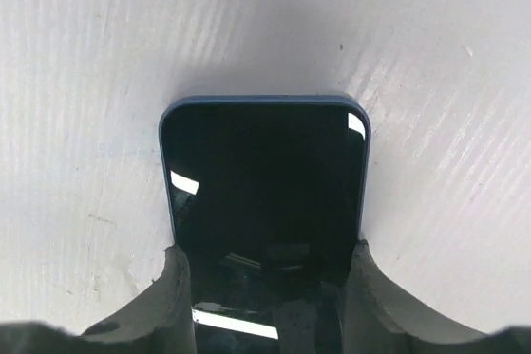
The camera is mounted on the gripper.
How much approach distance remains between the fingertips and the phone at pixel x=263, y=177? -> 0.008 m
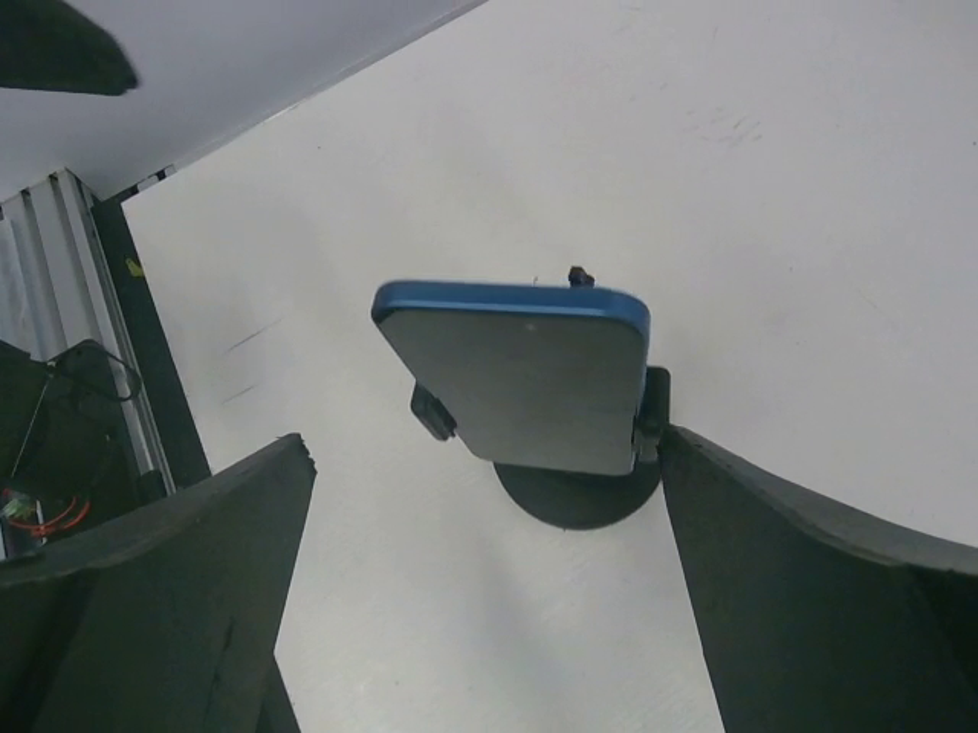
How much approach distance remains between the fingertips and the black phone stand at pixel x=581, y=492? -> 0.094 m
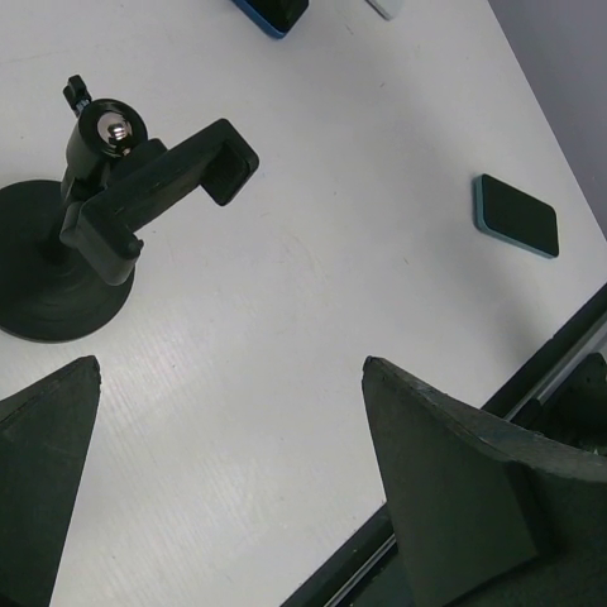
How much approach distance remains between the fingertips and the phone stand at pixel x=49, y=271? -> 0.142 m
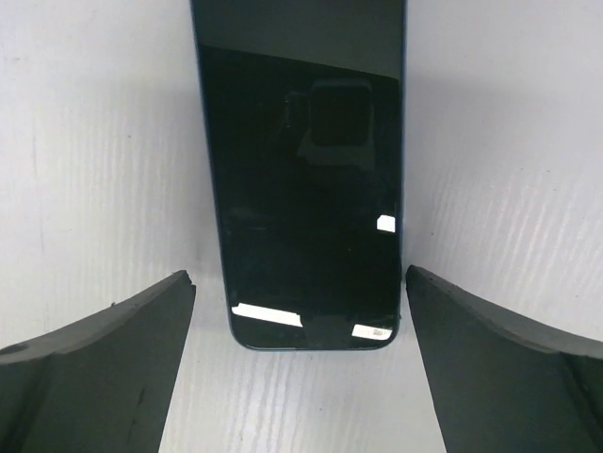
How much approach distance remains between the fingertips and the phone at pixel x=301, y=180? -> 0.020 m
